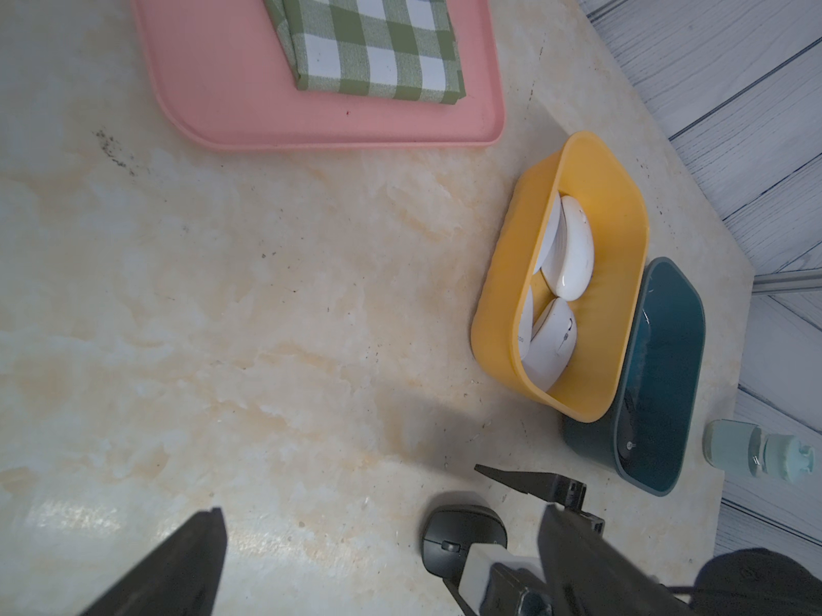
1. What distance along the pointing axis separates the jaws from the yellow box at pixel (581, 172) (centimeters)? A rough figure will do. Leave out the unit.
31
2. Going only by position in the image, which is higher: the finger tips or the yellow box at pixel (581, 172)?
the yellow box at pixel (581, 172)
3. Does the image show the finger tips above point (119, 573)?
yes
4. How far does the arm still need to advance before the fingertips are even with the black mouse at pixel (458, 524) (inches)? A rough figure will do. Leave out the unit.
5
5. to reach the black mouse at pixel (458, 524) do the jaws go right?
yes
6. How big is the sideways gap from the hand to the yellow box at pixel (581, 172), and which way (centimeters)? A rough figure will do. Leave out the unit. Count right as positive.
21
